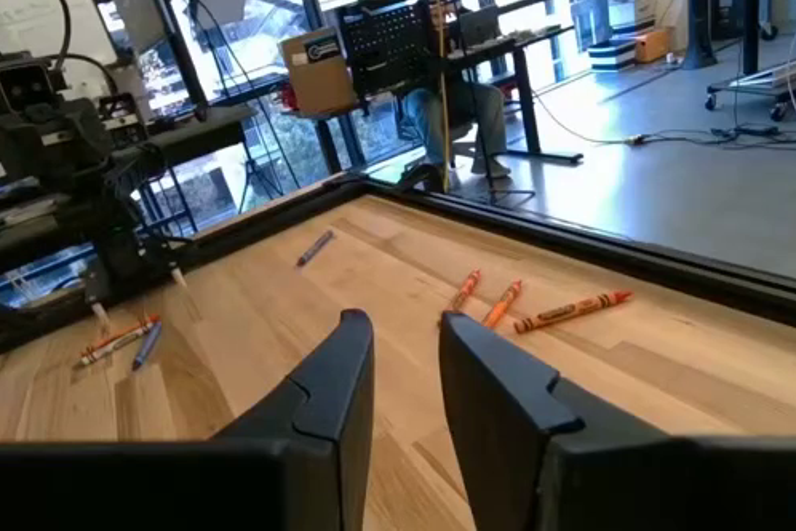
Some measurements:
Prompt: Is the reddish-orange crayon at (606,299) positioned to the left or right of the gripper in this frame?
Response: Right.

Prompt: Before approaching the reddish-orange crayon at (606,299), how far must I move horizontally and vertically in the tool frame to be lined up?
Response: 6.9 in right and 4.9 in down.

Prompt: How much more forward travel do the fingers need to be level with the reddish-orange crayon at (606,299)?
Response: 10.2 in.

